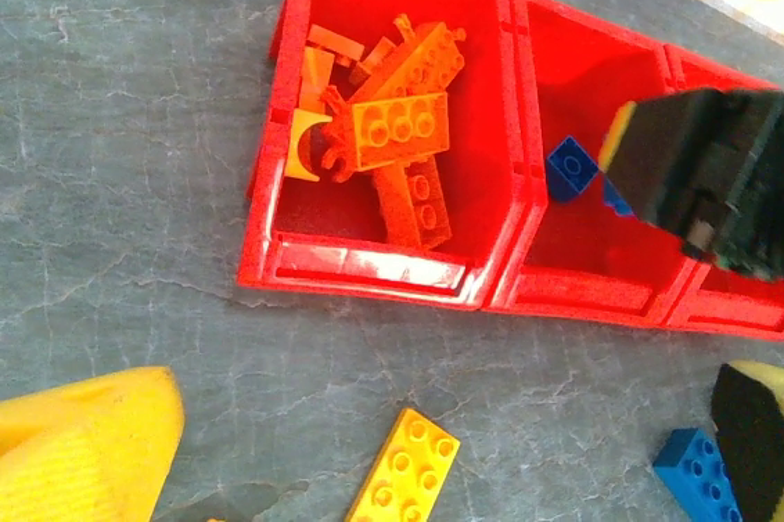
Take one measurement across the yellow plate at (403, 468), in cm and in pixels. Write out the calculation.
Actual span ≈ 3.2 cm
Opposite edges: (375, 464), (437, 495)
Span in the image = √((437 - 375)² + (495 - 464)²) = 69 px
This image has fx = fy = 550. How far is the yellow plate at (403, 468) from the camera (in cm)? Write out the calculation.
Distance from the camera = focal length × actual span / span in the image = 550 × 3.2 / 69 = 25.5 cm
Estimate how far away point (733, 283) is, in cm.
40.3
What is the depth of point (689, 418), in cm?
34.4
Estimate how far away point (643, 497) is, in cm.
30.7
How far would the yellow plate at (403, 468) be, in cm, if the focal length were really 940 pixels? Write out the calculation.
Distance from the camera = focal length × actual span / span in the image = 940 × 3.2 / 69 = 43.6 cm
